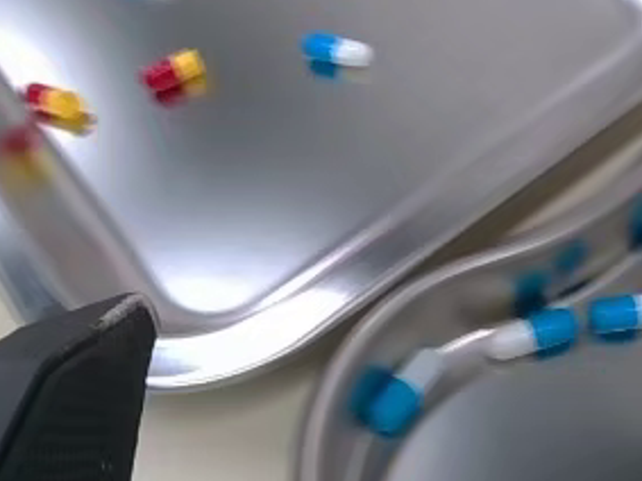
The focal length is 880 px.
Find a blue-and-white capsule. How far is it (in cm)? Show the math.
Pixel: (321, 48)
Endpoints: (302, 43), (373, 57)
Size in pixels = √((373 − 302)² + (57 − 43)²) = 72 px
Real size ≈ 2.1 cm
Distance from the camera = focal length × real size / size in pixels = 880 × 2.1 / 72 = 25.7 cm
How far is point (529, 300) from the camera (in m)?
0.198
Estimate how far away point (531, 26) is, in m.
0.255
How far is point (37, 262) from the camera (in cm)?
20.4
